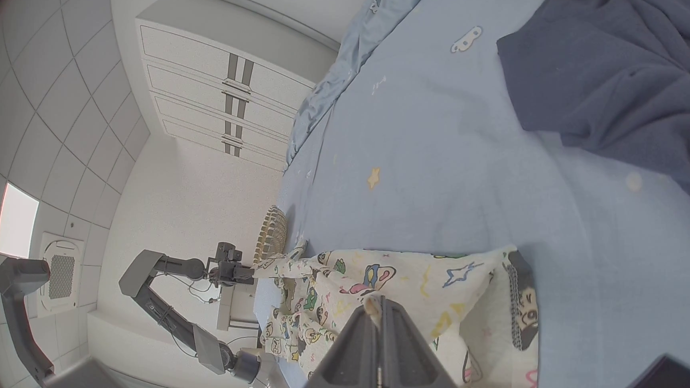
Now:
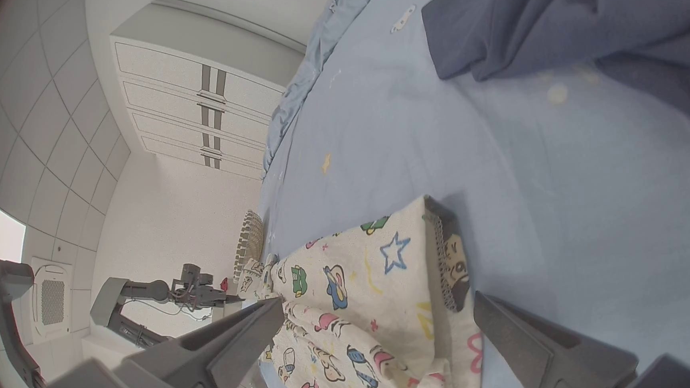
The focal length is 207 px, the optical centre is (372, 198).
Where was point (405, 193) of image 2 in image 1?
[479, 236]
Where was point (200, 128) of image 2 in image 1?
[223, 116]
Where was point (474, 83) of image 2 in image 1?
[560, 146]
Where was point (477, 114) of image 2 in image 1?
[560, 178]
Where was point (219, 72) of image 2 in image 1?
[247, 62]
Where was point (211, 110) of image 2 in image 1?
[235, 99]
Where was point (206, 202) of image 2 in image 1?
[224, 188]
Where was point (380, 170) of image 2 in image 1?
[449, 206]
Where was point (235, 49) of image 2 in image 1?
[264, 40]
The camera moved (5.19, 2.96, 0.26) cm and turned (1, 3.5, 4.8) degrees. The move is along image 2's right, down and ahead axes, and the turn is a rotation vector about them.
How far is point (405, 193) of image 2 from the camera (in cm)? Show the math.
In image 1: (479, 236)
Lens distortion: too large to triangulate
Depth by eye: about 14.8 cm
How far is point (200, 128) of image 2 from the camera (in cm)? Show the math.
In image 1: (223, 116)
Lens distortion: too large to triangulate
Depth by eye: about 150.6 cm
